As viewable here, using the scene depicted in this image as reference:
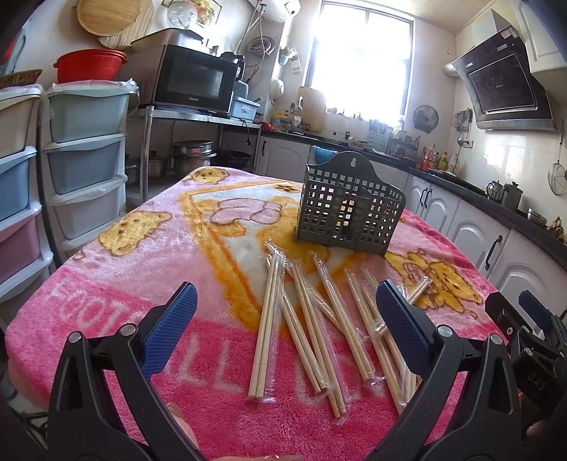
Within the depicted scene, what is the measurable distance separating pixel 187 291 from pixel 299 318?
5.65 inches

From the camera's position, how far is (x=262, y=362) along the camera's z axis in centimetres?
14.9

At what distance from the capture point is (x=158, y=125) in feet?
3.417

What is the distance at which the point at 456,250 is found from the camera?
45.6 cm

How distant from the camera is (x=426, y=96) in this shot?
161.2 centimetres

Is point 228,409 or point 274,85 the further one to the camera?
point 274,85

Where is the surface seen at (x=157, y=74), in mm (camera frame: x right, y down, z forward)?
(-469, -567, 567)

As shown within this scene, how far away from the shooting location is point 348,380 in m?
0.147

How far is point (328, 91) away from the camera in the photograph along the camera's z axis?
197.7 cm

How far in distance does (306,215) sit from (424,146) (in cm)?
213.8

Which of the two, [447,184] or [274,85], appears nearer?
[447,184]

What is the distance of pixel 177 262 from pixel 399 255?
384mm

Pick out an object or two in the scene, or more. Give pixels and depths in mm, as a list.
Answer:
- chopsticks (308,319): 205 mm
- pink blanket (124,255): 233 mm
- holder (349,209): 350 mm

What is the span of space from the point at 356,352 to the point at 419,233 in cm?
49.6

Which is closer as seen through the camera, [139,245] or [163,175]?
[139,245]

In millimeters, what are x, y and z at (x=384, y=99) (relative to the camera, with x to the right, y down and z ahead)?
(1077, -1339, 1854)

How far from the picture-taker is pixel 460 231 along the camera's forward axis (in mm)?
718

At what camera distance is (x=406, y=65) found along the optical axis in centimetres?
163.3
